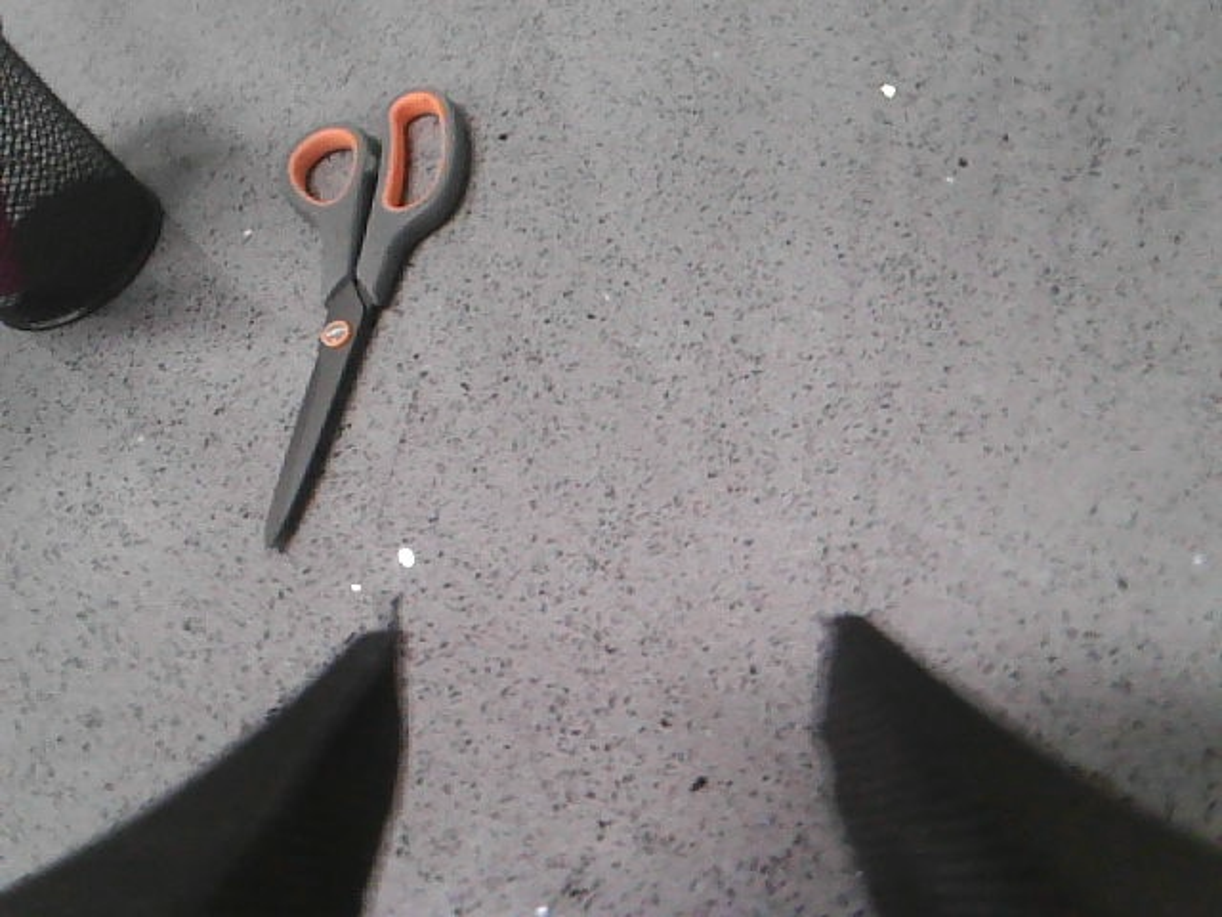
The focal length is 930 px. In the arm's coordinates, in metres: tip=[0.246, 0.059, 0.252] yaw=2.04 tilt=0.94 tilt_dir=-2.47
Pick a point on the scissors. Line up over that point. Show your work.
Scissors: at (371, 228)
Spot straight below the gripper: (778, 849)
Offset right in the picture: about -0.124 m
Offset up in the picture: about 0.222 m
Picture right, in the arm's axes = (cos(yaw), sin(yaw)) = (cos(2.04), sin(2.04)) = (-0.452, 0.892)
Picture up, in the arm's axes = (-sin(yaw), cos(yaw)) = (-0.892, -0.452)
Move = offset right * picture right + offset up * picture up = -0.124 * (-0.452, 0.892) + 0.222 * (-0.892, -0.452) = (-0.142, -0.211) m
New position = tip + move = (0.246, 0.059) + (-0.142, -0.211) = (0.104, -0.152) m
Distance to move = sqrt((-0.142)^2 + (-0.211)^2) = 0.254 m
Already lined up (within 0.02 m)? 0.254 >= 0.02, so no
